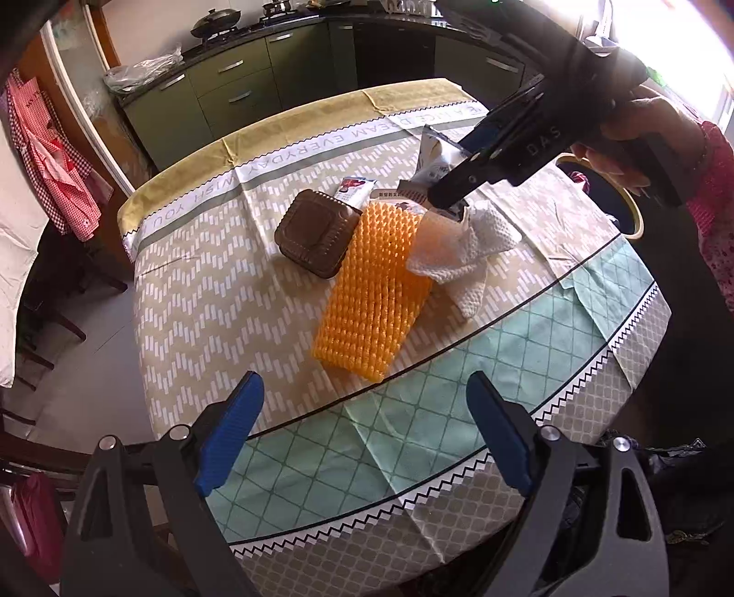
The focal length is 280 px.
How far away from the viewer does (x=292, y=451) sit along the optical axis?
0.180 meters

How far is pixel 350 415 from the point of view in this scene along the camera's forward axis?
0.191m

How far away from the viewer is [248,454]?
0.179 meters

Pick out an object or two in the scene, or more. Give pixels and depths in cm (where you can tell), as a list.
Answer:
- orange foam net (374, 294)
- wrapper (434, 159)
- yellow-rimmed bin (636, 207)
- white paper towel (473, 244): 19.2 cm
- patterned cloth (220, 299): 24.1 cm
- brown plastic box (317, 232): 22.0 cm

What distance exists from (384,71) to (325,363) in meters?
1.436

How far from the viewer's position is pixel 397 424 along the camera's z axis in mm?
187

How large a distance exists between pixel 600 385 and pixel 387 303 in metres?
0.211

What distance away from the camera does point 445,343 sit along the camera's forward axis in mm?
212

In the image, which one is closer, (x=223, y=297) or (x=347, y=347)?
(x=347, y=347)

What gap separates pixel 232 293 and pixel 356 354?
0.465 feet

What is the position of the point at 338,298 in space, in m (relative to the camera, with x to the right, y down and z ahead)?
(-0.018, -0.002, 0.194)

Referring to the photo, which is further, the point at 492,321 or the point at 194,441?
the point at 492,321

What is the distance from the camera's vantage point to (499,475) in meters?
0.162

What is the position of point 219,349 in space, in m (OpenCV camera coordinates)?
(-0.125, 0.042, 0.219)

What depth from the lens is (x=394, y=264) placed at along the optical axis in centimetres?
19.8

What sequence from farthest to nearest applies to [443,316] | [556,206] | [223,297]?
[556,206] > [223,297] > [443,316]

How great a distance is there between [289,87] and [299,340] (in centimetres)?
174.8

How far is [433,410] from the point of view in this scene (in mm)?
189
